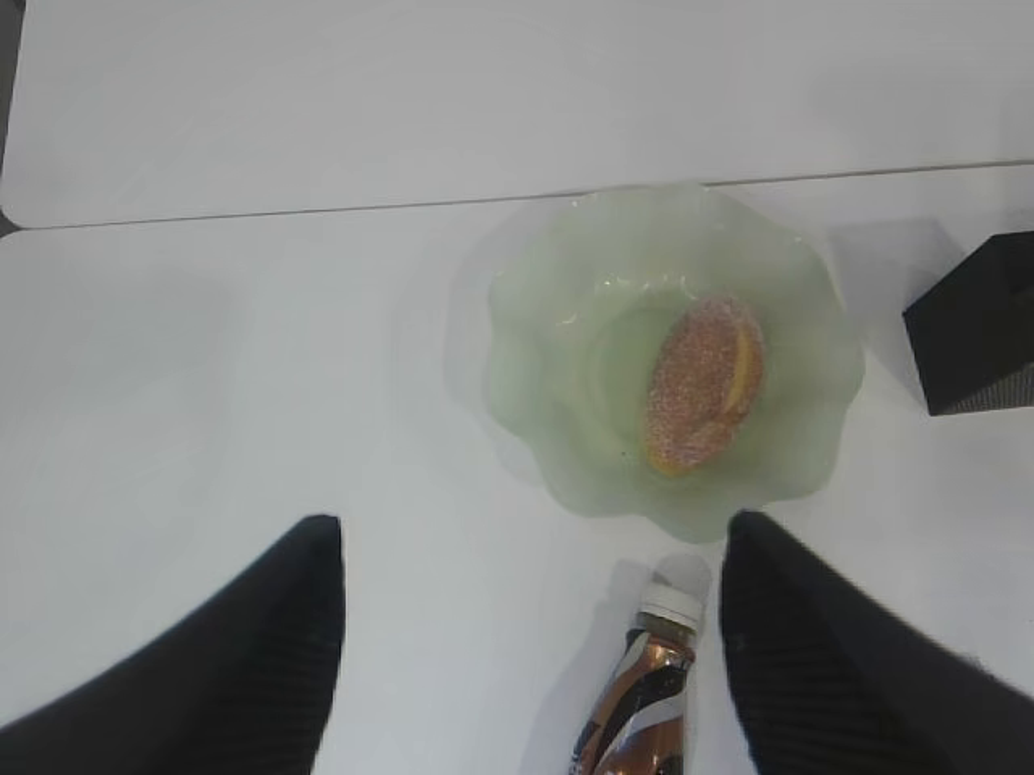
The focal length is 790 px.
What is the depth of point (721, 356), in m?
0.448
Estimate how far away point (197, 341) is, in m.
0.524
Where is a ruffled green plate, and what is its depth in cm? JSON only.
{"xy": [587, 305], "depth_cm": 51.9}
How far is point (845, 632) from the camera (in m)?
0.084
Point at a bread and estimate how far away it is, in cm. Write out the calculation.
Pixel: (705, 383)
Opposite edges: (671, 476), (734, 301)
Size in pixels = √((734 − 671)² + (476 − 301)²) = 186 px
Actual size ≈ 11.0 cm
Depth = focal length × actual size / size in pixels = 790 × 11.0 / 186 = 46.7 cm
